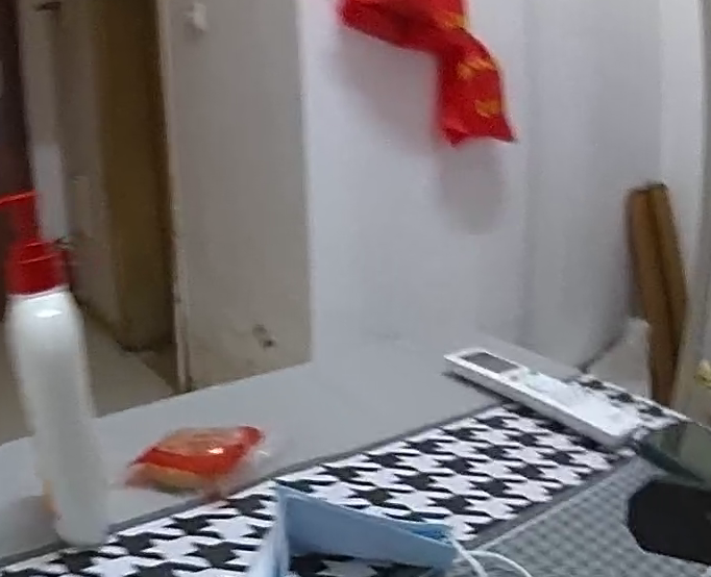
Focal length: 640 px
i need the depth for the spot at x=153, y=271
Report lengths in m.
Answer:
2.815 m.
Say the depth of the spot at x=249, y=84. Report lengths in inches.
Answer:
Somewhere near 61.6 in.
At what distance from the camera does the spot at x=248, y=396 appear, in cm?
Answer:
52.6 cm from the camera.
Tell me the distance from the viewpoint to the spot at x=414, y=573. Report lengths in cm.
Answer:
31.1 cm or so.
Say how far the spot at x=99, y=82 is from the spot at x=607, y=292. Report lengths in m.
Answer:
Straight line: 2.193 m.
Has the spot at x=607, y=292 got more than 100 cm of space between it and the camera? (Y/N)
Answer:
Y
